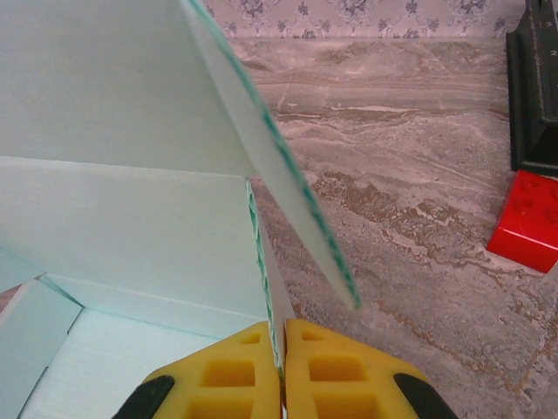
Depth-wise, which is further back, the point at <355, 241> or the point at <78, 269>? The point at <355, 241>.
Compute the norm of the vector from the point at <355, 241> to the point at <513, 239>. 87 millimeters.
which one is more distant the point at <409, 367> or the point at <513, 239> The point at <513, 239>.
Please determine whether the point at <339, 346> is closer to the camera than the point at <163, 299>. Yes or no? Yes.
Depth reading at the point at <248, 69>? 352 millimeters.
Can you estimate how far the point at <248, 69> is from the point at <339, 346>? 331 millimeters.
